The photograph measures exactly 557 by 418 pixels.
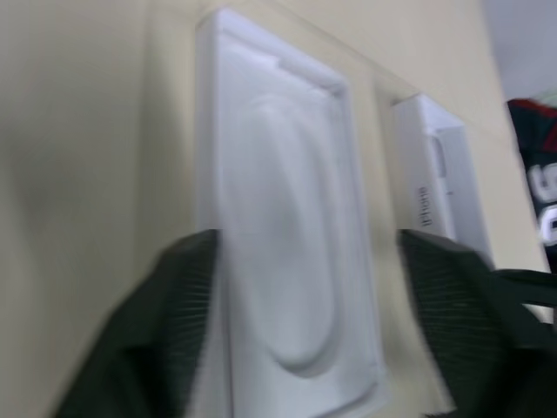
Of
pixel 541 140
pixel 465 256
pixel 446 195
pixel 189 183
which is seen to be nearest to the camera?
pixel 465 256

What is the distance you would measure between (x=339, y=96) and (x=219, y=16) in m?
0.083

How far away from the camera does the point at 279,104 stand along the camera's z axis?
16.4 centimetres

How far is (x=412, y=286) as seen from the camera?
9.8 cm

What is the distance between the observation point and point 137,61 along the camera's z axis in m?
0.135

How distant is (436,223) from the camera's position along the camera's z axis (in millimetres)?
254

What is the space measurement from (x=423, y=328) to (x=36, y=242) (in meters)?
0.112

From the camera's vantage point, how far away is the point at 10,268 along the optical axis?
95mm

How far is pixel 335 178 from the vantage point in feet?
0.584

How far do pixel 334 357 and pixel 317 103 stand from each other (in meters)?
0.129

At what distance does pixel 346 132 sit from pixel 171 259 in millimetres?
149

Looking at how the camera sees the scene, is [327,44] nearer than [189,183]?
No

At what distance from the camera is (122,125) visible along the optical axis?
126 millimetres

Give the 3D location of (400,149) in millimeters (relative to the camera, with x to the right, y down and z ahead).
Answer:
(99, -49, 276)

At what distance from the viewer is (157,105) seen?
5.38 inches

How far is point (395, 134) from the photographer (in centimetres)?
27.9

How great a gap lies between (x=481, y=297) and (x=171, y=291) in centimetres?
5.9

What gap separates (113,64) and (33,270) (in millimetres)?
79

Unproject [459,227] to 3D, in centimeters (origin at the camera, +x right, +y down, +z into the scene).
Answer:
(16.6, 1.6, 31.1)

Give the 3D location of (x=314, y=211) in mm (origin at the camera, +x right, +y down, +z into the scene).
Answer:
(17, 1, 166)

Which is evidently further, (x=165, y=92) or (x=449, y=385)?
(x=165, y=92)

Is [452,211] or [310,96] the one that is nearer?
[310,96]

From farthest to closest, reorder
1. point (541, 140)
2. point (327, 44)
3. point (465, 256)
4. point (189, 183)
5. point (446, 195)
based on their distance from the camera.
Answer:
point (541, 140) → point (446, 195) → point (327, 44) → point (189, 183) → point (465, 256)
